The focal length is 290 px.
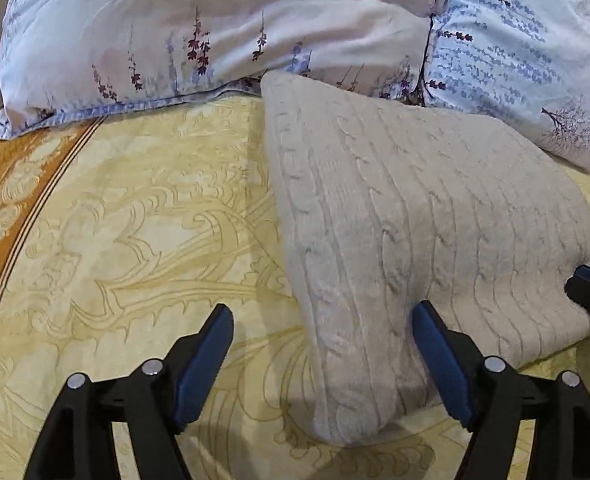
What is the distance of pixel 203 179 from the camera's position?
19.1 cm

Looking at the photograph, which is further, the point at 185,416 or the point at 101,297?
the point at 101,297

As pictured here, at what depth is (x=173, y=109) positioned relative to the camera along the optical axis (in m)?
0.250

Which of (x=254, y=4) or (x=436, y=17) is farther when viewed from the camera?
(x=436, y=17)

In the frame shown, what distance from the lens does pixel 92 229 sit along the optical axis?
0.160m

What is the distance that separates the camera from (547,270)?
0.126 metres

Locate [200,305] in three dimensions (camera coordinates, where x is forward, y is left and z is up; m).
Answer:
(0.138, 0.048, -0.033)

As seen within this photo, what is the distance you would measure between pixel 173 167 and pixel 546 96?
412 millimetres

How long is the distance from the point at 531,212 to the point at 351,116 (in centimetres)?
12.3

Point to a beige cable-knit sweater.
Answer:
(420, 228)

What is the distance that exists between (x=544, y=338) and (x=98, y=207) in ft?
0.938

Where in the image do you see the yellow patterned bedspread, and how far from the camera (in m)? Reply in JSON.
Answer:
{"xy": [135, 228], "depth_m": 0.163}

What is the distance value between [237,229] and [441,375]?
131mm

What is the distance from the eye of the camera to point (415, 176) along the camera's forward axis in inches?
4.78

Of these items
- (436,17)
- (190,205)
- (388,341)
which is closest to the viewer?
(388,341)

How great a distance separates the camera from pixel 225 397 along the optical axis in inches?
4.45

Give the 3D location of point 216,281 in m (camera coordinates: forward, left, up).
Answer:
(0.148, 0.041, -0.021)

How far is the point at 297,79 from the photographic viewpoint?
18.8 centimetres

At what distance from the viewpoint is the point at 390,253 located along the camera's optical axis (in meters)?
0.102
